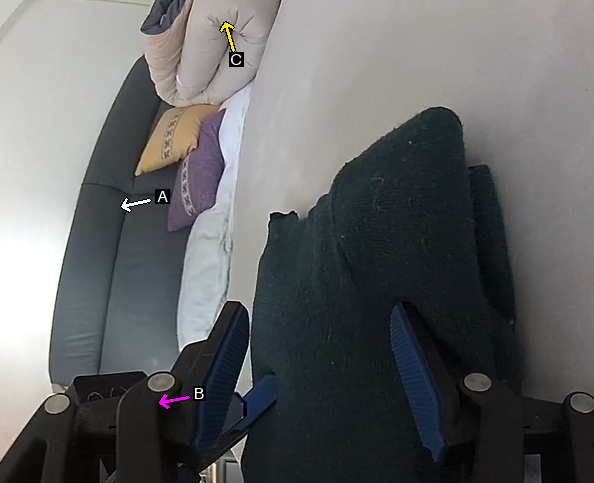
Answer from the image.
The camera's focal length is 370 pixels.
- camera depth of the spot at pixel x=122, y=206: 1.5 meters.
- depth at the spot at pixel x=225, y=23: 1.0 meters.
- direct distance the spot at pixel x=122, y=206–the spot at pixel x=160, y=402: 1.6 meters.
